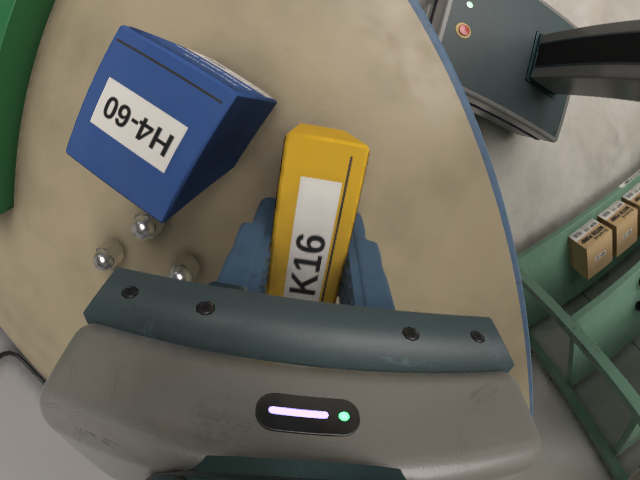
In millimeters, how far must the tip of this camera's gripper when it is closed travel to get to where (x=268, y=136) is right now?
89

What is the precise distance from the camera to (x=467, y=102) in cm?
20.8

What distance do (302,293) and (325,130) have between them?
0.080 metres

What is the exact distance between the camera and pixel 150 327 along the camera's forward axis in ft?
0.197

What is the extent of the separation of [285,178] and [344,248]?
0.035 meters

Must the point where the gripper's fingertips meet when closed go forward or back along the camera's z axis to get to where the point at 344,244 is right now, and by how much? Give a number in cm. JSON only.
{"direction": "back", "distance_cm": 4.3}

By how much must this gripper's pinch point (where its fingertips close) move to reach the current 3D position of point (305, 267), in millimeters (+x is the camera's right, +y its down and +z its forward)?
(0, 21, -40)

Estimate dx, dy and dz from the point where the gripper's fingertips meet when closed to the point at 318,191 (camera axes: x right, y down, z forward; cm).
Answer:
(0.5, -0.7, -5.2)

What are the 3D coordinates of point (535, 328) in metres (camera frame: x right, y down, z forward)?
(1.031, 0.424, 1.201)

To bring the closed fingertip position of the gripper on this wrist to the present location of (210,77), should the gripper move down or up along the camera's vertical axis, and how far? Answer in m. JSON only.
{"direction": "up", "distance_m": 0.046}

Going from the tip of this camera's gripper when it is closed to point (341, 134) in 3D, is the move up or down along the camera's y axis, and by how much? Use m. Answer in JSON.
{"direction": "up", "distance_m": 0.039}

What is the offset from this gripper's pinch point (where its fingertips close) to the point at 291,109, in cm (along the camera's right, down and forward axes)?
(-1.5, -8.3, 4.5)

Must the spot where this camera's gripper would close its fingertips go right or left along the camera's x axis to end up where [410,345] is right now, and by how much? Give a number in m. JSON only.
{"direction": "right", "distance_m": 0.027}

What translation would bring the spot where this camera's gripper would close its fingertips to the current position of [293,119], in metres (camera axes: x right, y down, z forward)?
(-0.013, -0.076, 0.048)

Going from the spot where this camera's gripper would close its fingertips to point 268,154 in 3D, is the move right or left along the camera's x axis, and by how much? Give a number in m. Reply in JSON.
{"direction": "left", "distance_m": 0.032}

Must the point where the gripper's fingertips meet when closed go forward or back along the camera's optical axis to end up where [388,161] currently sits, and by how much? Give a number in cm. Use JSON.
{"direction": "forward", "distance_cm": 6.1}

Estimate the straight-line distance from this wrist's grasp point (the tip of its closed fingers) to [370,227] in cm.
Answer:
9.4

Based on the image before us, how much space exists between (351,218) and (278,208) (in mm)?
28

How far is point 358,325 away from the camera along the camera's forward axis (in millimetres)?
73

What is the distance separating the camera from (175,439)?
0.134 ft
